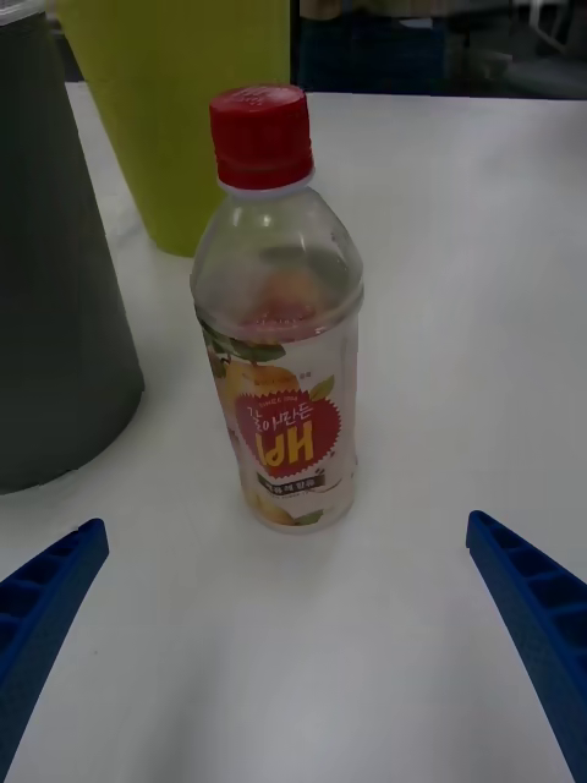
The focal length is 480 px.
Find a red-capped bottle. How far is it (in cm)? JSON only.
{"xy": [278, 318], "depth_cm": 16.9}
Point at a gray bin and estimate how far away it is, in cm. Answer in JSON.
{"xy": [55, 280], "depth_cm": 23.5}
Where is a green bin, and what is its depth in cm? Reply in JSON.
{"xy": [184, 110], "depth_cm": 37.7}
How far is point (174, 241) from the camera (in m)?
0.480
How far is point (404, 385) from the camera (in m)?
0.338
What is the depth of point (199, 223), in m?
0.455
